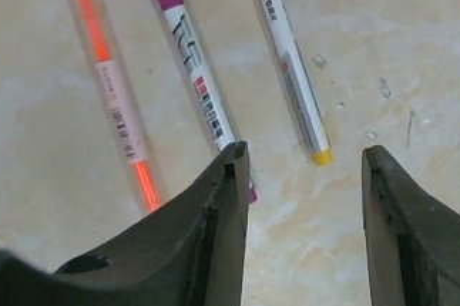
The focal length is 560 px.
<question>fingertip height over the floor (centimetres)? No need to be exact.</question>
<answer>13</answer>
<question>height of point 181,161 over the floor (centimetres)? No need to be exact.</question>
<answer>0</answer>
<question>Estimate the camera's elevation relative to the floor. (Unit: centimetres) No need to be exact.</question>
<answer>27</answer>
